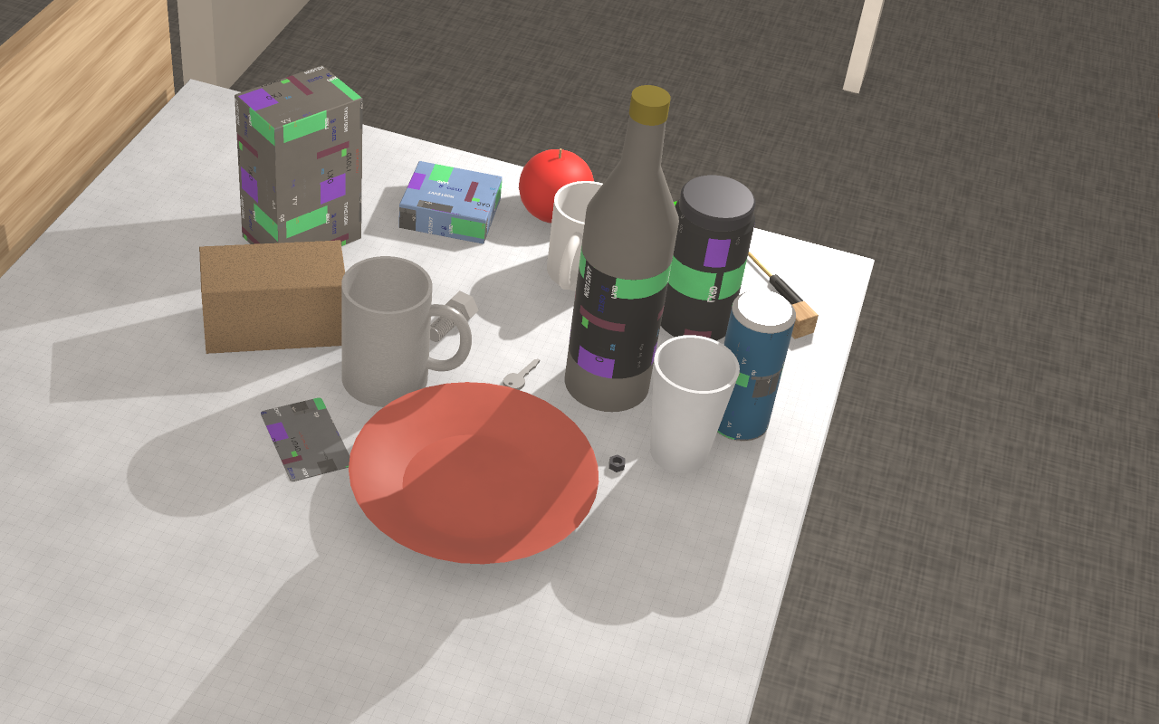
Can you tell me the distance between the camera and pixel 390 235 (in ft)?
5.030

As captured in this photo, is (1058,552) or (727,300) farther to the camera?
(1058,552)

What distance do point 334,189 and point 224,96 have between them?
0.292m

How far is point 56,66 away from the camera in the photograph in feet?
4.852

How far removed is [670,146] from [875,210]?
1.229 feet

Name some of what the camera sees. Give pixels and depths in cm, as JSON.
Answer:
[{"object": "bottle", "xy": [624, 268], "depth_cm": 127.4}]

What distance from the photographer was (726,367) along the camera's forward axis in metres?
1.306

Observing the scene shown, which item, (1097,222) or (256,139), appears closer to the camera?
(256,139)

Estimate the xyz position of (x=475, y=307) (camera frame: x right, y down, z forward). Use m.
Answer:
(-0.094, -0.050, 1.443)

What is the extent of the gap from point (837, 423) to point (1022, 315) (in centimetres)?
43.9

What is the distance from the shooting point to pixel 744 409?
134.0 centimetres

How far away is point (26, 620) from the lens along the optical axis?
3.802 feet

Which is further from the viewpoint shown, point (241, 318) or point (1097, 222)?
point (1097, 222)

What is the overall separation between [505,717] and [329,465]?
0.281 metres

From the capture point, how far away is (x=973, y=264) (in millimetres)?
2621

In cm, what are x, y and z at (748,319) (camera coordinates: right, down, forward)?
(13.7, -3.4, 128.5)

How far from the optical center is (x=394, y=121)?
108.54 inches

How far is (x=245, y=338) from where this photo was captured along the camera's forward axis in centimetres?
138.2
